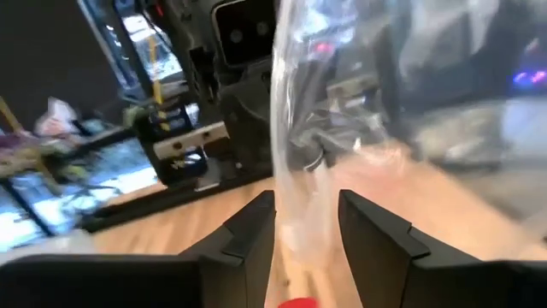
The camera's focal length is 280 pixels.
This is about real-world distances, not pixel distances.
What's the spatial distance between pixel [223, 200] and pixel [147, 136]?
408mm
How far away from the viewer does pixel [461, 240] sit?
319mm
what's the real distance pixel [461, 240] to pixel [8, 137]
2838mm
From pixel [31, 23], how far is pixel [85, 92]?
767mm
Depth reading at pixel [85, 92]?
2988mm
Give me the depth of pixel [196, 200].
621mm
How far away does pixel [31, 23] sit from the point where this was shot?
2730mm
